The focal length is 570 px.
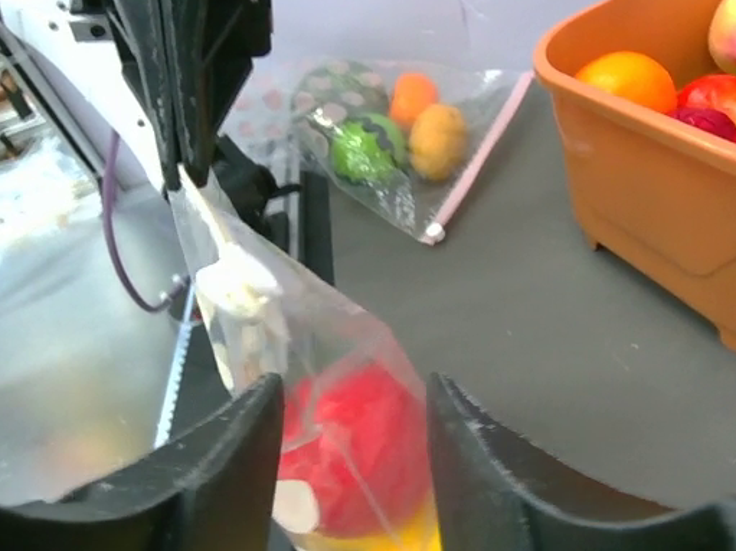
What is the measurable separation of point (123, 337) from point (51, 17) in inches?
12.26

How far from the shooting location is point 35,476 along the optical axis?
495 mm

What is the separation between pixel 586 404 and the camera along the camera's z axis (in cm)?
38.4

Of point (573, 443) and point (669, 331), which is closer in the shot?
point (573, 443)

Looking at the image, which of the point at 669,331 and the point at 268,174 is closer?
the point at 669,331

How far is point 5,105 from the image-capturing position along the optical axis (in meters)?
1.379

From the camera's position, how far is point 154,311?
596 millimetres

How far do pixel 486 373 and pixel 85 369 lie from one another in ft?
1.383

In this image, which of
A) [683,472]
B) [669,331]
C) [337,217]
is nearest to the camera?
[683,472]

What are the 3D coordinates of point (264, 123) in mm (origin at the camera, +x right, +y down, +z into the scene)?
(-135, -198, 746)

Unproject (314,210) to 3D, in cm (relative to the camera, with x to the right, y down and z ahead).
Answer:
(-6.3, -7.6, 67.2)

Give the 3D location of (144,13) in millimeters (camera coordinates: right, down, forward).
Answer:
(-70, -82, 179)

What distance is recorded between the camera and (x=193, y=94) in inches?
7.21

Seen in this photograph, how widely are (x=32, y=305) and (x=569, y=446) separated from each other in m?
0.670

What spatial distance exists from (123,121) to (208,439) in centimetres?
45.5

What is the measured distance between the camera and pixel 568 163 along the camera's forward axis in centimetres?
43.4

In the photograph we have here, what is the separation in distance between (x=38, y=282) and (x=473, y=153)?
23.45 inches

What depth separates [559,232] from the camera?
515 millimetres

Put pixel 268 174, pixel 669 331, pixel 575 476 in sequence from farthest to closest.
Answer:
1. pixel 268 174
2. pixel 669 331
3. pixel 575 476

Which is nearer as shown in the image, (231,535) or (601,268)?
(231,535)

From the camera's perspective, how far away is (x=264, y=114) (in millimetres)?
731

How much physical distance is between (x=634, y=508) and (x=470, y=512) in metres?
0.033

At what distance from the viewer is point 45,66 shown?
757mm
